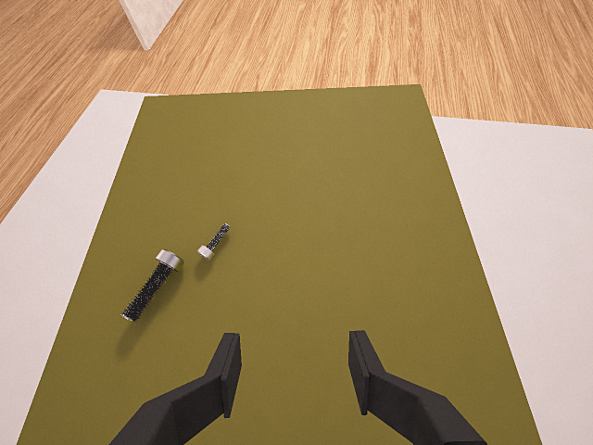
Any idea how far the bolt at [151, 286] is from the spot at pixel [482, 338] (inches)?
11.4 inches
If you stretched a string from the spot at pixel [413, 35] straight to the spot at pixel [146, 381], how long would it be (inches)?
99.4 inches
Please tell me the depth of the bolt at [151, 286] as seen from the camera. Measure in inches.
10.1 inches
Distance, the spot at pixel [16, 364] to the spot at pixel [82, 176] (inches)?
8.0 inches
Camera distance of the spot at pixel [146, 381] (inches)?
9.3 inches
Please determine whether the spot at pixel [482, 338] is closer to the camera than the spot at pixel [314, 73].
Yes
